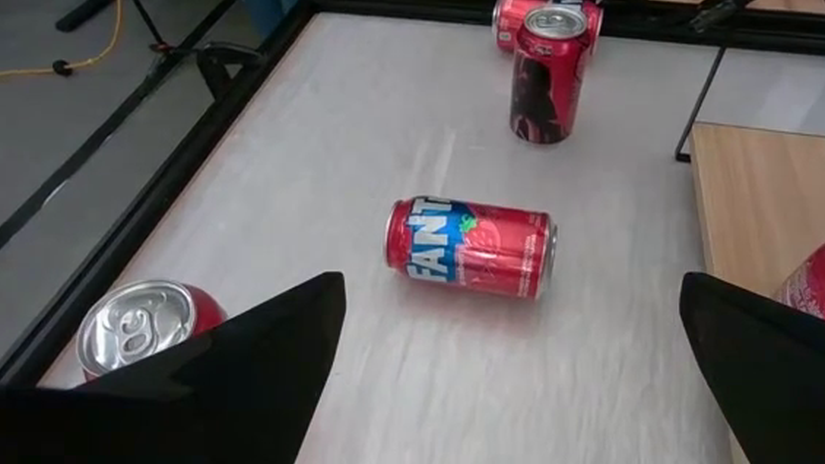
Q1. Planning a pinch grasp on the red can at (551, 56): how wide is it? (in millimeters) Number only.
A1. 61

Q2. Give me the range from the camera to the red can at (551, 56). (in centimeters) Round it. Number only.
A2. 40

